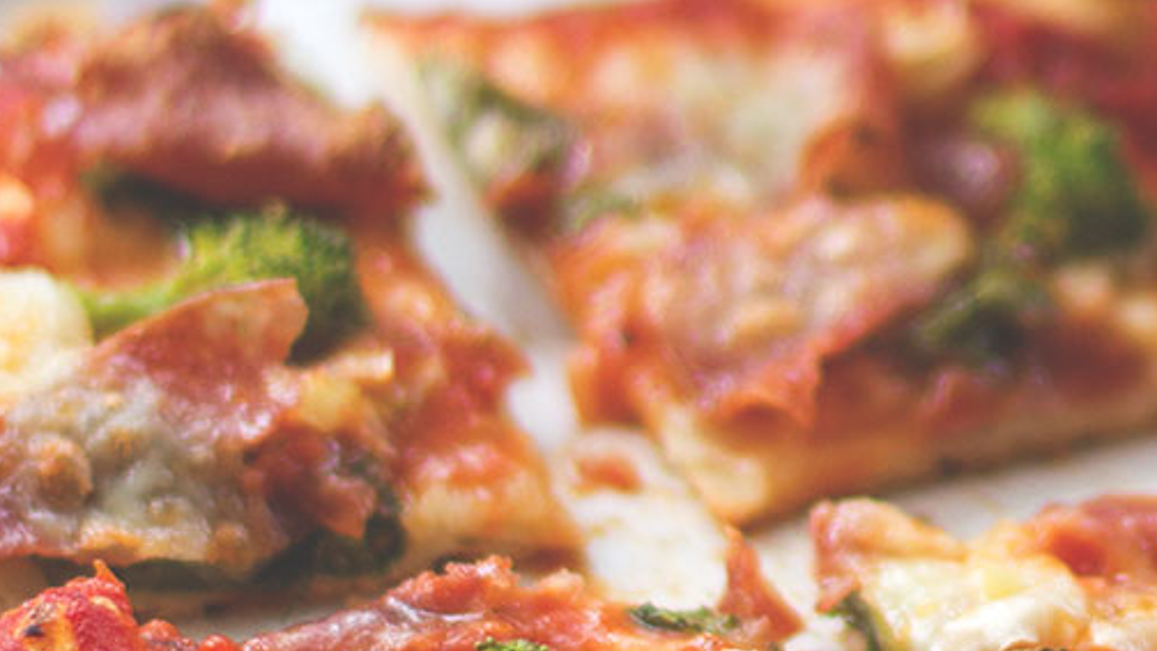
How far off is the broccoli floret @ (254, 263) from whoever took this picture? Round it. 60 centimeters
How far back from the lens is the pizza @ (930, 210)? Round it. 63 centimeters
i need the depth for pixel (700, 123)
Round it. 64 centimeters
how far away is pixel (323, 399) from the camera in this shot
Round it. 58 centimeters
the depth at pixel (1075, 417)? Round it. 61 centimeters
